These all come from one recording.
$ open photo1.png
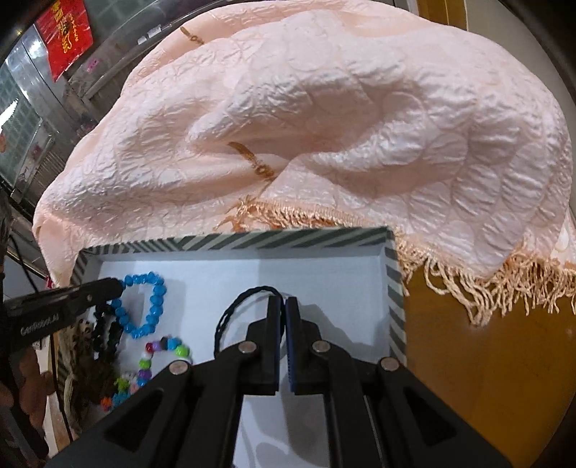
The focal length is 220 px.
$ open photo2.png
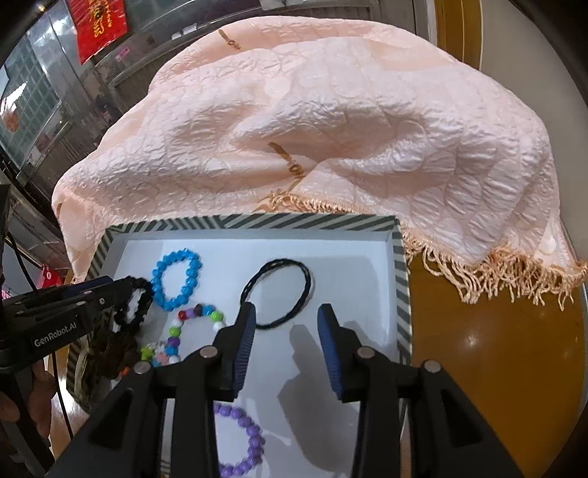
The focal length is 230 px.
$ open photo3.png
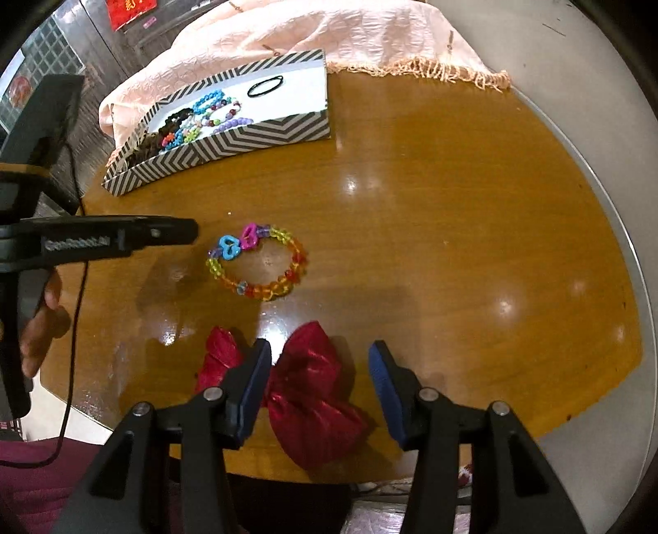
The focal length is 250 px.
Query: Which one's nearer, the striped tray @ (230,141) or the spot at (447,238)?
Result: The spot at (447,238) is nearer.
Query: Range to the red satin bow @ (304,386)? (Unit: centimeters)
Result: The red satin bow @ (304,386) sits about 12.7 centimetres away.
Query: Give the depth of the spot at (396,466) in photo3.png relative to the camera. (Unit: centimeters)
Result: About 11.7 centimetres.
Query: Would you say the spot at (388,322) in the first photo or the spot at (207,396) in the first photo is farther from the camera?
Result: The spot at (388,322) in the first photo, it's more distant.
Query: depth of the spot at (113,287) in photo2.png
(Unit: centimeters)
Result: Roughly 14.6 centimetres.
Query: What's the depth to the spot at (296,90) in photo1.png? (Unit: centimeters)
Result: The camera is 9.4 centimetres from the spot at (296,90) in photo1.png.
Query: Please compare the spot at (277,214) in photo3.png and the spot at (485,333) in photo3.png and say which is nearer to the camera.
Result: The spot at (485,333) in photo3.png is closer.
